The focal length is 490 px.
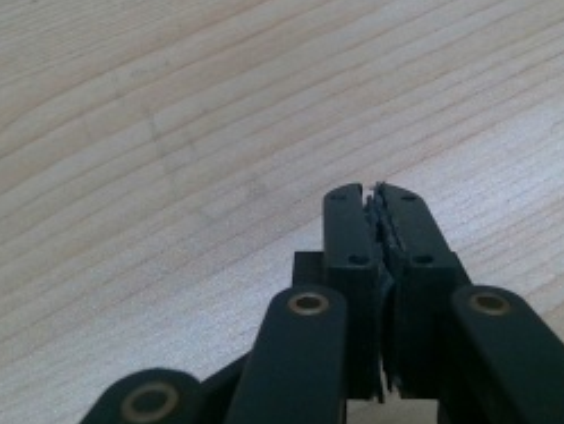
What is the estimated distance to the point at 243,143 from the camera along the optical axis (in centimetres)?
14.3

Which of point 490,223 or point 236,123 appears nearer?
point 490,223

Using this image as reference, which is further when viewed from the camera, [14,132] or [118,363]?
[14,132]

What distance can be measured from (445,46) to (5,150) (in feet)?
0.449

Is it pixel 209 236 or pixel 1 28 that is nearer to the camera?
pixel 209 236

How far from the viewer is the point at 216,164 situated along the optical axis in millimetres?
142

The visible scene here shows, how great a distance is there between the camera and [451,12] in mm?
150

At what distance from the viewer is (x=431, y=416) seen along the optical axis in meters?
0.112

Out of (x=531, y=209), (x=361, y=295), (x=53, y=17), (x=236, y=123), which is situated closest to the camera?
(x=361, y=295)

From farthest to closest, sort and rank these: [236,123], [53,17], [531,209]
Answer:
[53,17], [236,123], [531,209]

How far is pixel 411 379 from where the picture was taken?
0.077 m

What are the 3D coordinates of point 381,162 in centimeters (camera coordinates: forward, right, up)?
(13.6, 2.8, 1.4)

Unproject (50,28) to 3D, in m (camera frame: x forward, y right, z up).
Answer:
(0.168, -0.077, 0.062)

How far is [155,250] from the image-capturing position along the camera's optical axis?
135mm

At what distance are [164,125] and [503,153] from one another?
9.8cm

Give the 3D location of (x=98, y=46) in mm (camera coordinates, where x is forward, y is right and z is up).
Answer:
(163, -60, 54)

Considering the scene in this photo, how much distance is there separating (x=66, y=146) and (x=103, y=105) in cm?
1.6

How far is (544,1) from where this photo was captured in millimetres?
147

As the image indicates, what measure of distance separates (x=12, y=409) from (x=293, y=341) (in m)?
0.096

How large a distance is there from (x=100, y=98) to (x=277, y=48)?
0.187 feet

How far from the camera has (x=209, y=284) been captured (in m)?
0.130

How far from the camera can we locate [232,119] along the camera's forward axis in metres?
0.147
